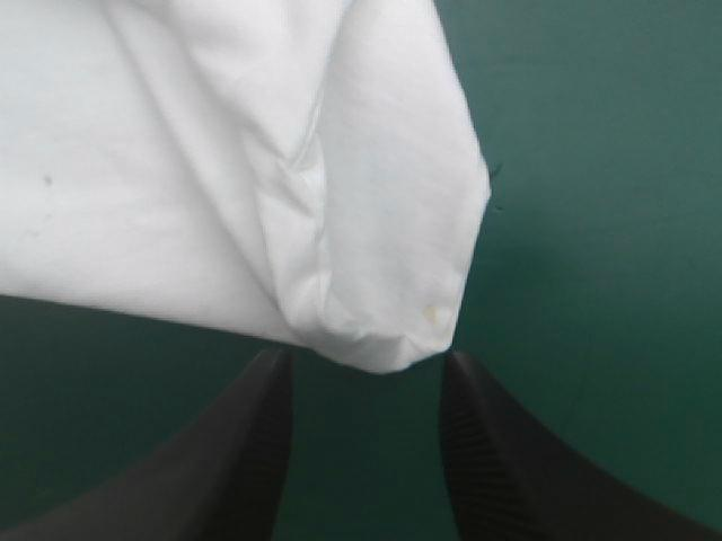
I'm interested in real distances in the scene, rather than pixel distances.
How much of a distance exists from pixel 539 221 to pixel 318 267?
6.5 cm

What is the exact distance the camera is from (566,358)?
16.9 cm

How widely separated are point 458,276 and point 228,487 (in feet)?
0.346

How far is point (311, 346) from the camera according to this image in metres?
0.168

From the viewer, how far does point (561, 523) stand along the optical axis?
0.205ft

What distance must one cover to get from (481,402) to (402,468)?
0.100m

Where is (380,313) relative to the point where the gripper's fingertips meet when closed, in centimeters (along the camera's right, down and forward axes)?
(0.5, -1.1, 4.6)

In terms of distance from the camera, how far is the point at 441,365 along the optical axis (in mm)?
174

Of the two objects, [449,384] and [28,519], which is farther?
[28,519]

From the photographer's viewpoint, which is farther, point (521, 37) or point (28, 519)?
point (28, 519)

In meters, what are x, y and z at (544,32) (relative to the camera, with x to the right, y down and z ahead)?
(0.050, -0.058, 0.153)

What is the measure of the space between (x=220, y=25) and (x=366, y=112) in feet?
0.146

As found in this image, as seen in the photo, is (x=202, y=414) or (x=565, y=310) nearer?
(x=202, y=414)

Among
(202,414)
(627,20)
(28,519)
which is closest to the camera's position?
(202,414)

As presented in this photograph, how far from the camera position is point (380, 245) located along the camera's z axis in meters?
0.165

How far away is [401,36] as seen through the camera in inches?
6.01

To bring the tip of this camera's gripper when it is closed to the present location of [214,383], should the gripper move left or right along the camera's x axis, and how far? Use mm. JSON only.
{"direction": "left", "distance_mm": 48}

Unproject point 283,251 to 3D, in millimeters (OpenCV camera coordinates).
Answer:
(-22, 2, 158)

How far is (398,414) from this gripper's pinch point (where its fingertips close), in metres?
0.062

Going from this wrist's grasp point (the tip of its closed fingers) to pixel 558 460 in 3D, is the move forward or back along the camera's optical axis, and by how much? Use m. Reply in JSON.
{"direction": "back", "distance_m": 0.044}

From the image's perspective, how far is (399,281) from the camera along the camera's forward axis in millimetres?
167

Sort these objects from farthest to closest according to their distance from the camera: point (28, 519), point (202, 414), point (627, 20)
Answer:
point (28, 519), point (627, 20), point (202, 414)

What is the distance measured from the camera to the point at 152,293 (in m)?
0.175

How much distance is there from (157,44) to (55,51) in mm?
31

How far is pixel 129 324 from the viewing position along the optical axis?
18.0 centimetres

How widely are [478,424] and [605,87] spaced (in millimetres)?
107

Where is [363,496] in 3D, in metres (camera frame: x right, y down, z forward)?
(0.001, 0.084, 0.187)
